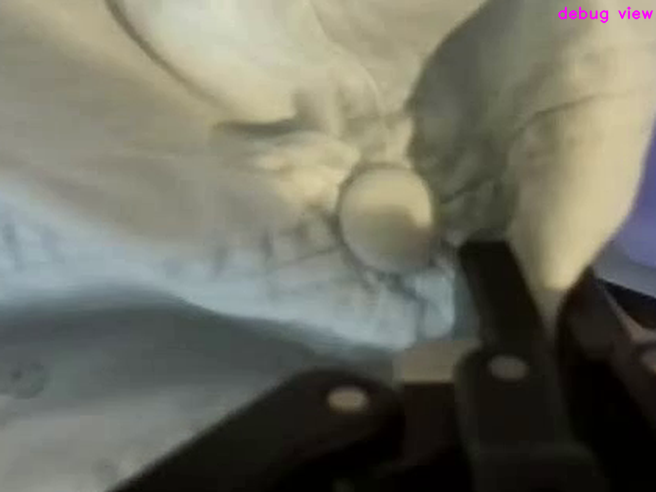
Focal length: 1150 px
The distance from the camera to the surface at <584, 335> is 0.138 meters.
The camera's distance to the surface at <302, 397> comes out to 0.120 meters.
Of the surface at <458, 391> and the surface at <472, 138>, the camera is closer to the surface at <458, 391>.
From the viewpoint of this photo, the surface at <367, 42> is 0.166 meters away.
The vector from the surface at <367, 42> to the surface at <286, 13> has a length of 0.013 meters.
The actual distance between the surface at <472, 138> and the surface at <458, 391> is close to 0.053 meters.
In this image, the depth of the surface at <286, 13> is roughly 0.165 meters.
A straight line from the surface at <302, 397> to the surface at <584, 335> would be 0.039 meters long.
